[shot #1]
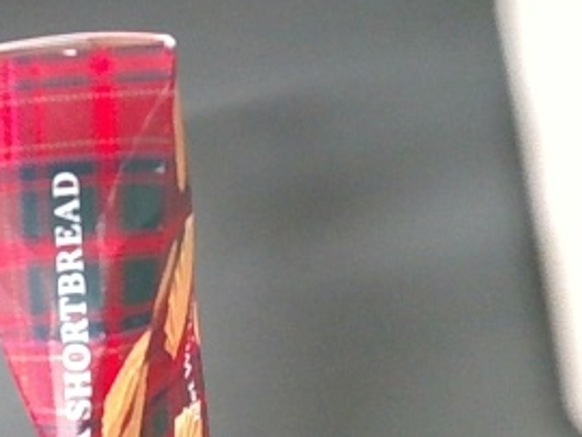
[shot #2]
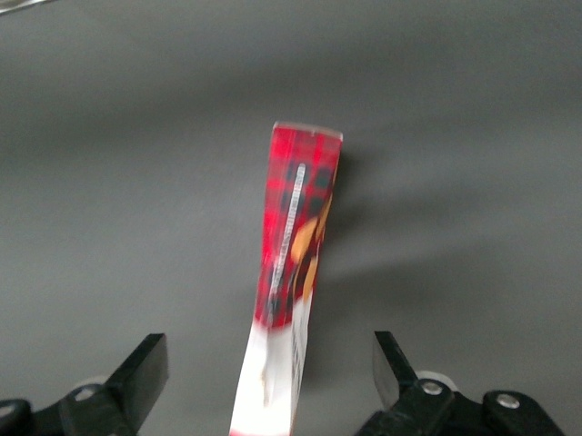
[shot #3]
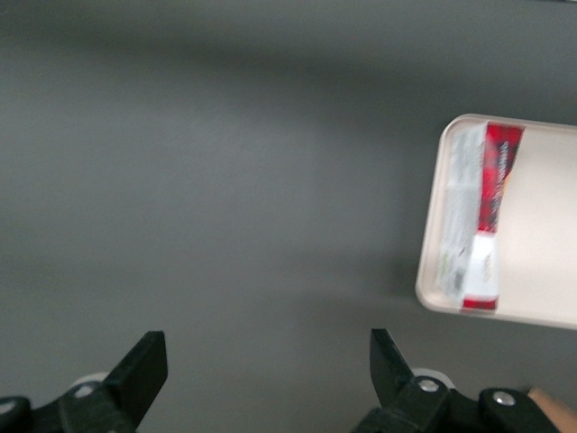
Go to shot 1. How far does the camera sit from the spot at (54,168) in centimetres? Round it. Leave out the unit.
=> 14
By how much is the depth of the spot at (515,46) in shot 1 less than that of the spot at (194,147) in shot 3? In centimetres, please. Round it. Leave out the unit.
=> 6
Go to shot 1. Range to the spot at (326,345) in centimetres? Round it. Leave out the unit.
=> 43
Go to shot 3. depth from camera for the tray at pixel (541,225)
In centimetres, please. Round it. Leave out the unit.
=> 48
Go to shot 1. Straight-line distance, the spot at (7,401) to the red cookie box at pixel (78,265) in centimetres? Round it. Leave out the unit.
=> 29
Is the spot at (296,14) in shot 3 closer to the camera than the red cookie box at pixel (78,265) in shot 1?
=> nope
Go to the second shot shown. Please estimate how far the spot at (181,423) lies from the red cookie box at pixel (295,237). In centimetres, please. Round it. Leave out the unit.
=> 25
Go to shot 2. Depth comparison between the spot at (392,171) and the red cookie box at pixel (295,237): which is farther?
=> spot at (392,171)
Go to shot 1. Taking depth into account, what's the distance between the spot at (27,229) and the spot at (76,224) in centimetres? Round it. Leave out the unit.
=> 1
